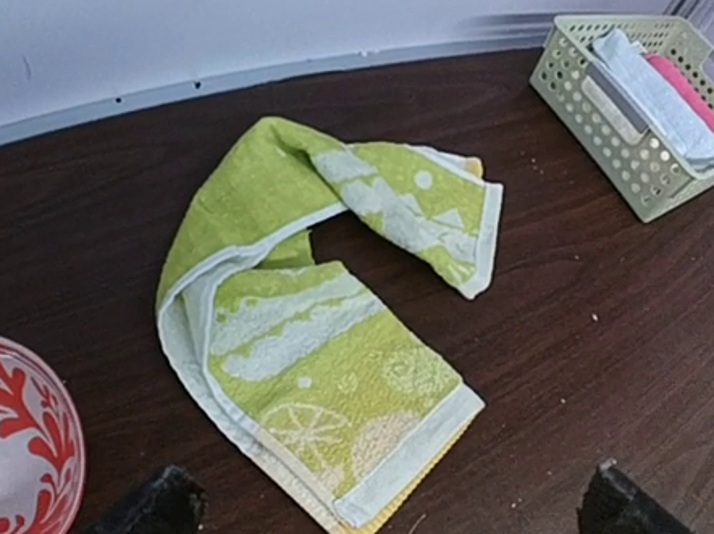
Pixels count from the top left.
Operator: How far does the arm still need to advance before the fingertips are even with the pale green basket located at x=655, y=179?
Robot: 14.0 inches.
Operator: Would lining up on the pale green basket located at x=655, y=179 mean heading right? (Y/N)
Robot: Y.
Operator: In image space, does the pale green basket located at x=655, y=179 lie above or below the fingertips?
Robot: Above.
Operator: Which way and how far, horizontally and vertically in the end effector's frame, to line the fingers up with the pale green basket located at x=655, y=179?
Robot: Right by 9.4 inches; down by 2.4 inches.
